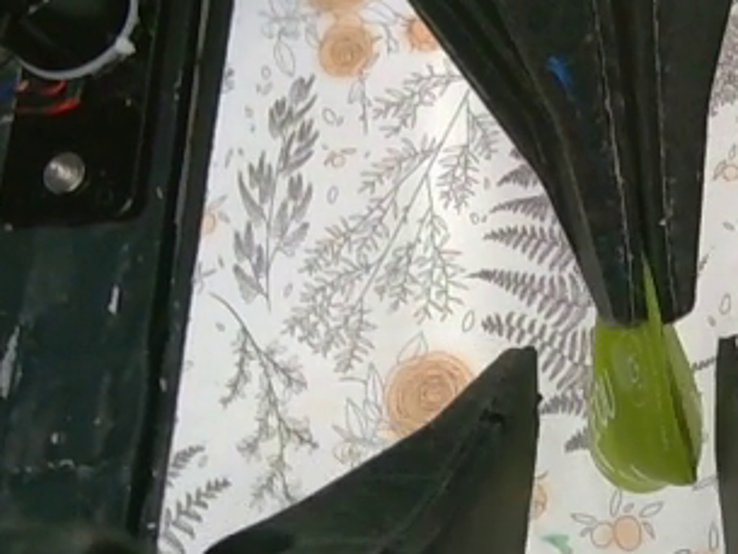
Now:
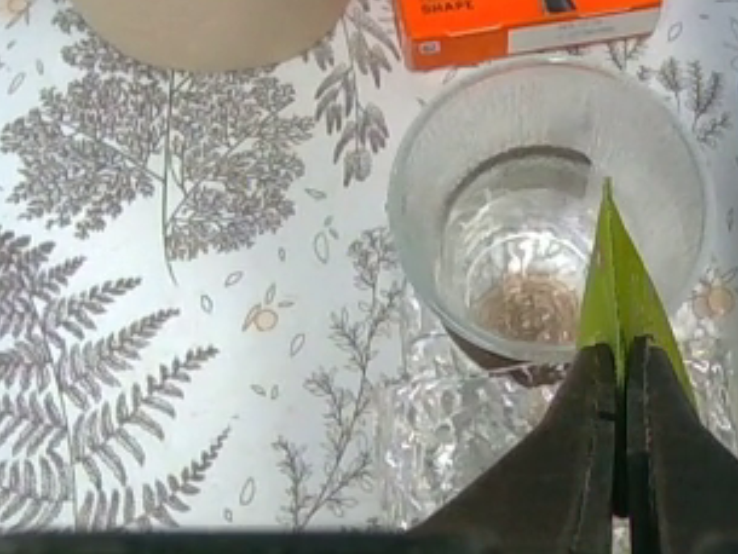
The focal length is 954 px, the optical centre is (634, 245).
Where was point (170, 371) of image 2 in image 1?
hidden
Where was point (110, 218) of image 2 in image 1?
hidden
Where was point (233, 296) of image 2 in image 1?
hidden
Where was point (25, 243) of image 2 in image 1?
hidden
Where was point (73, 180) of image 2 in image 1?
hidden
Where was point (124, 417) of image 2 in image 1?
hidden
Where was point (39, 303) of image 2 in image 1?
hidden
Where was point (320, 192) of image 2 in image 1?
out of view
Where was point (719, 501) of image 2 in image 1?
on the gripper
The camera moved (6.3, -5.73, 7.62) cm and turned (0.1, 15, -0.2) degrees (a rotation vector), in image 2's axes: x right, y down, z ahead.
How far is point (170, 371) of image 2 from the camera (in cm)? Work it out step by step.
In image 1: hidden, so can't triangulate
Depth ≈ 32.4 cm
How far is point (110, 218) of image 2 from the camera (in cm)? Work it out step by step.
In image 1: hidden, so can't triangulate
Depth ≈ 33.6 cm
